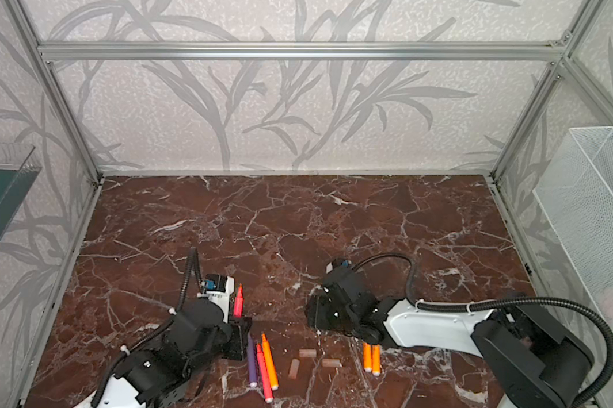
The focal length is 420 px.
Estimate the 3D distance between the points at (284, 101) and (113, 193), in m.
0.546
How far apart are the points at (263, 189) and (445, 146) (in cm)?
53.7
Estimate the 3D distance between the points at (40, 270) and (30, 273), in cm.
4.3
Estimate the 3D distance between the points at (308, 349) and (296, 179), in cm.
50.8
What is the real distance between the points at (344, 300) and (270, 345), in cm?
24.5
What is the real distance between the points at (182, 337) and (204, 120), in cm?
68.6
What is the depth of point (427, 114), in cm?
113.7
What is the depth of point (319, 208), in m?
1.160
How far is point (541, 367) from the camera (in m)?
0.472
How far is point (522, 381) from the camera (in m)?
0.477
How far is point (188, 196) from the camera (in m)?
1.201
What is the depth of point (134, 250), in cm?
106.8
